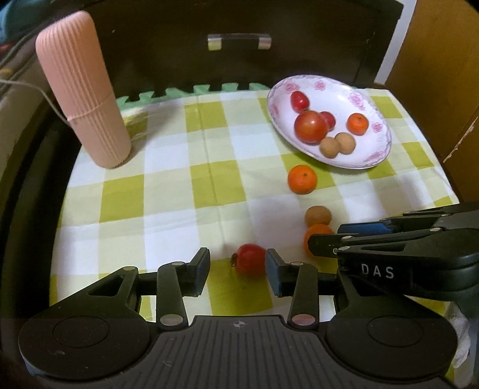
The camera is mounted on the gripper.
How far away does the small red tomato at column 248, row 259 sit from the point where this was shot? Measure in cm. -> Somewhere near 18.9 cm.
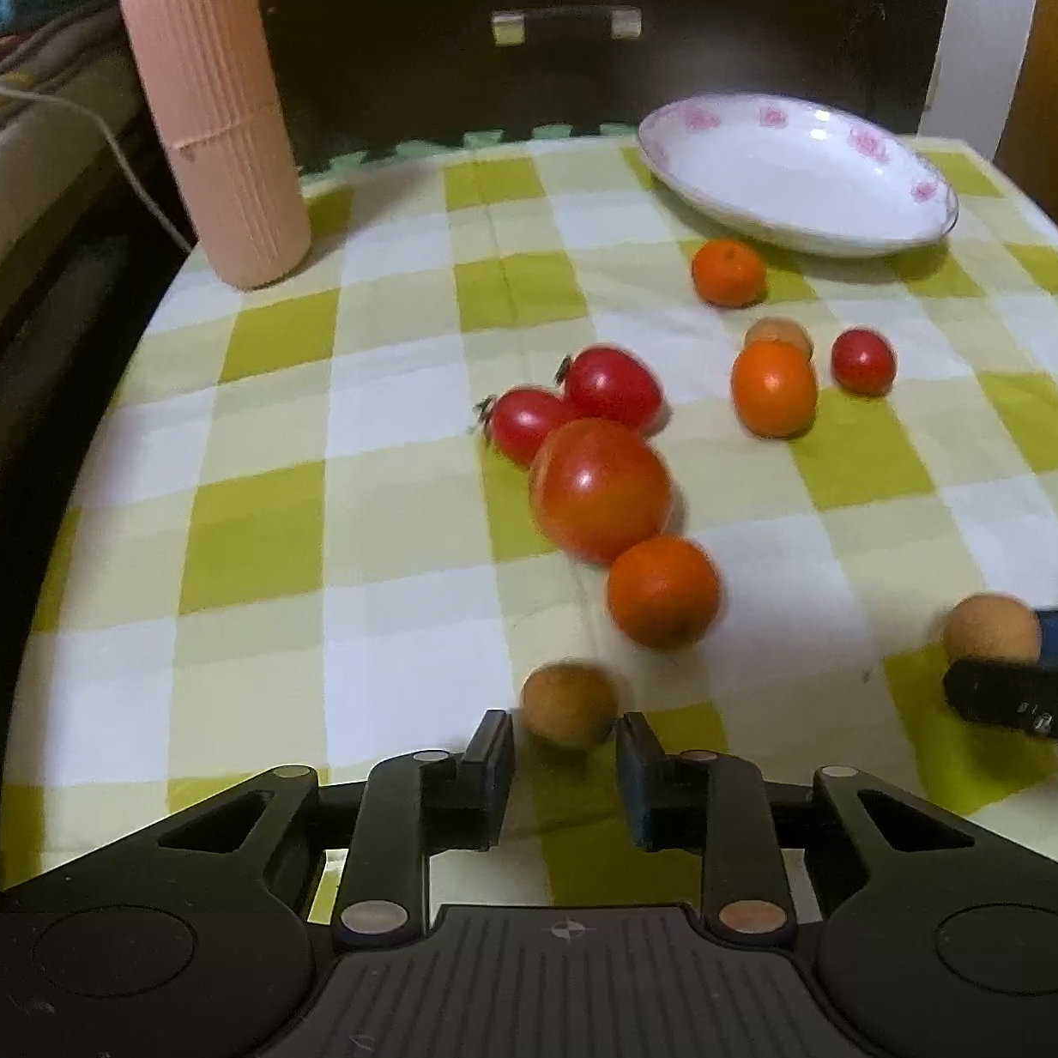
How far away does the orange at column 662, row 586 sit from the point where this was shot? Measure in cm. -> Somewhere near 16.9 cm.
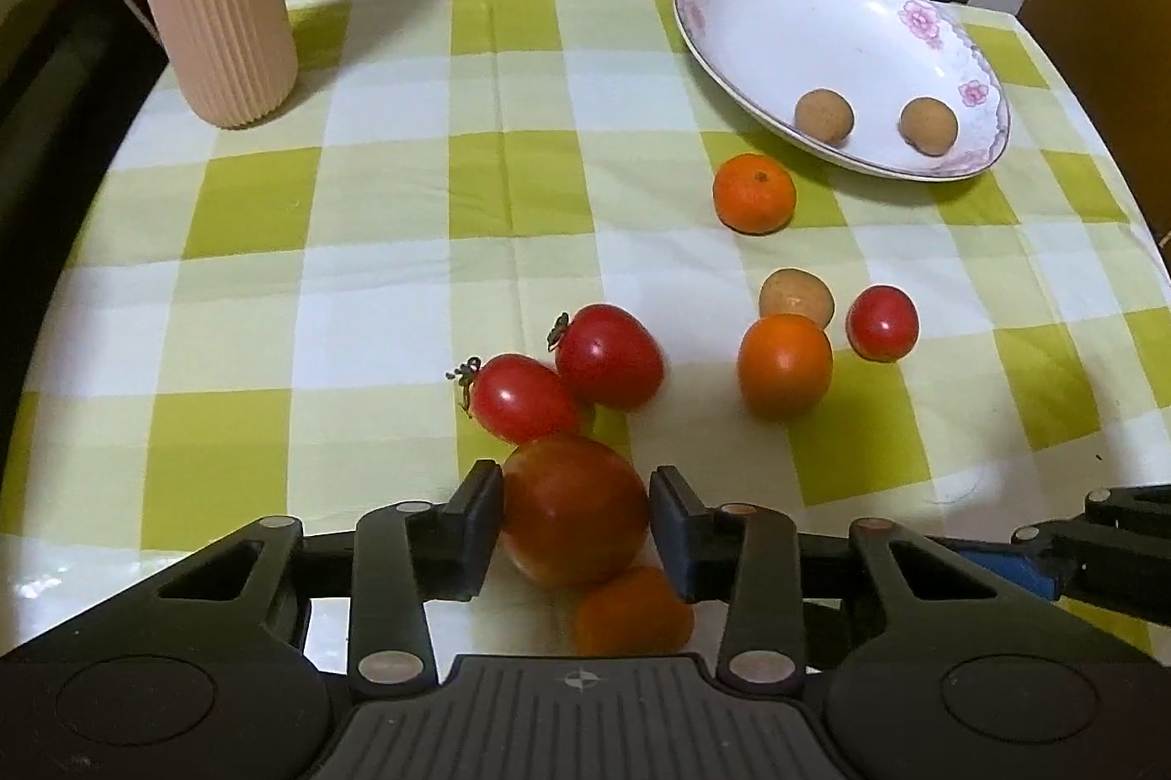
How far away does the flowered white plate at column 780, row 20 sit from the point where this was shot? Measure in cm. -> Somewhere near 30.9 cm.
